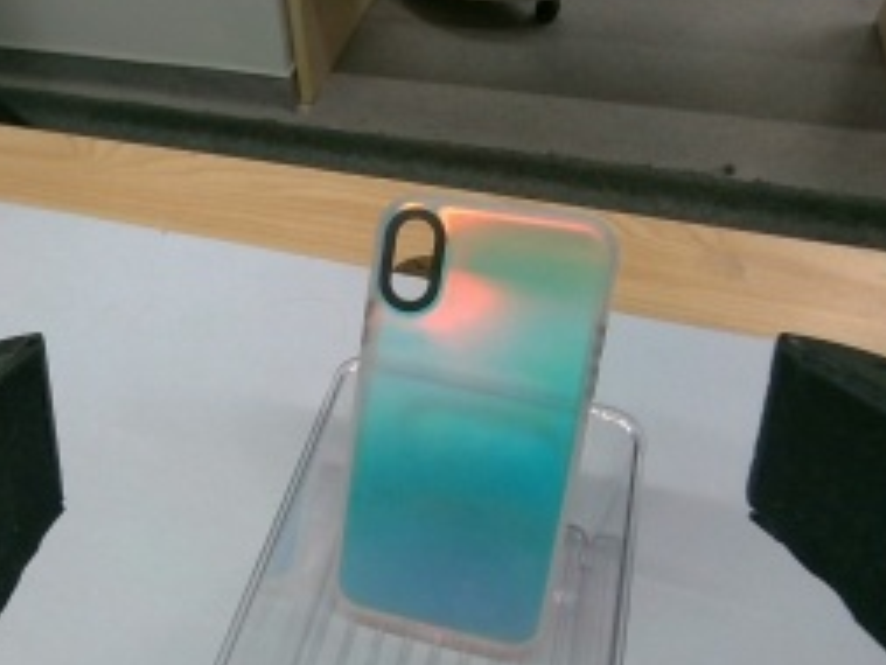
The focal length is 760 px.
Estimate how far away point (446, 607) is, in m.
0.26
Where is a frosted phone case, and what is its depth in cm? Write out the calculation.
Position in the image: (481, 344)
Endpoints: (359, 403), (580, 438)
Apparent span = sqrt((580 - 359)^2 + (438 - 403)^2) = 224 px
Actual span ≈ 7.0 cm
Depth = focal length * actual span / apparent span = 760 * 7.0 / 224 = 23.8 cm
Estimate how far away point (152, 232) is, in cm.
42.8
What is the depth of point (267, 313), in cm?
38.0
